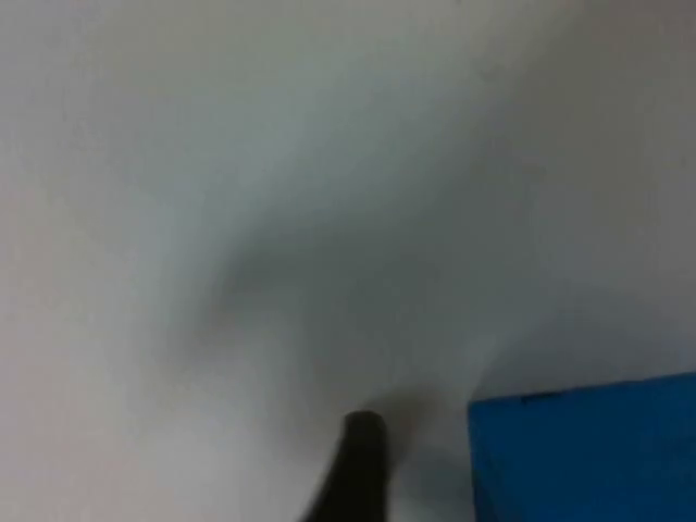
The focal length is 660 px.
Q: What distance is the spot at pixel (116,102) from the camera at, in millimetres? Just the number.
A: 101
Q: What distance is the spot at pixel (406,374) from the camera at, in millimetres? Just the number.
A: 119
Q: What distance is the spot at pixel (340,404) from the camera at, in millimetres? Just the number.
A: 120
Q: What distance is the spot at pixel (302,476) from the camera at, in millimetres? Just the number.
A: 124
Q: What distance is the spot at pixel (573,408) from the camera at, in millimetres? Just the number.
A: 114
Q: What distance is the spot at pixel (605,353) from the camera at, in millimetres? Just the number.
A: 120
